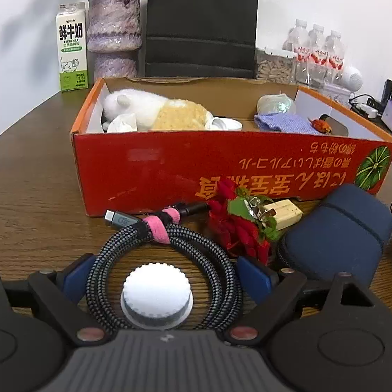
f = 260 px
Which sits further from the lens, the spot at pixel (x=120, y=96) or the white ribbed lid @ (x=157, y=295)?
spot at pixel (x=120, y=96)

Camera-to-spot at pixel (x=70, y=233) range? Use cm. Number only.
18.3

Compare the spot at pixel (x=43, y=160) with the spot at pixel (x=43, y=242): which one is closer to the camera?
spot at pixel (x=43, y=242)

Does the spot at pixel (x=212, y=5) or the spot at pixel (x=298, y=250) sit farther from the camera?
spot at pixel (x=212, y=5)

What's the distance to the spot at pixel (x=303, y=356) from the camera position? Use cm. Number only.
4.9

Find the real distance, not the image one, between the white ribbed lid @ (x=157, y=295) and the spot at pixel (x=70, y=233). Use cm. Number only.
9.4

